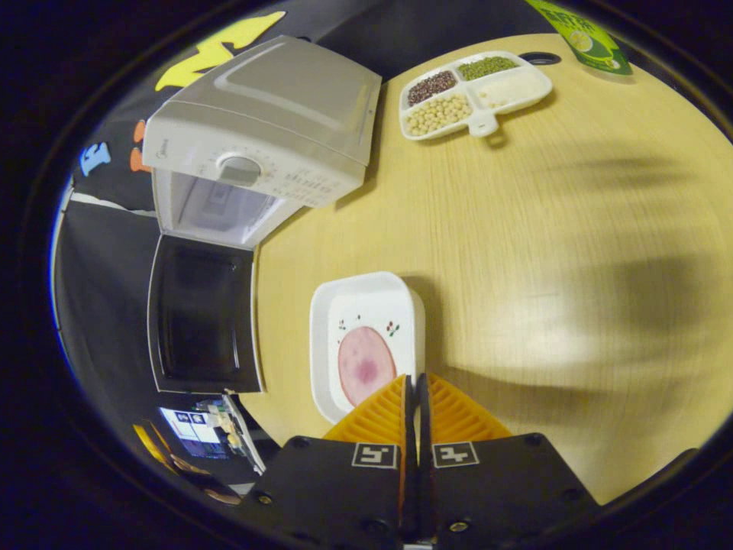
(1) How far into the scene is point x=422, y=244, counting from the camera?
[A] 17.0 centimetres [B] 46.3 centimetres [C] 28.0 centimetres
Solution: A
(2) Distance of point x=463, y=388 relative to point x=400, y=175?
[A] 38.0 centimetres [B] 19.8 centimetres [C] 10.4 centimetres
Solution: B
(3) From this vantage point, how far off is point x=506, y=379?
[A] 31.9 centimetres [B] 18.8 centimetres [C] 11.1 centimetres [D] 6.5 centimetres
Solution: C
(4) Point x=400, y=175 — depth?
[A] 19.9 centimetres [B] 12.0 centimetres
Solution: A
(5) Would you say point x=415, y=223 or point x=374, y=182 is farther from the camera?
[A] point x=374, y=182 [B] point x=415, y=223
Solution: A
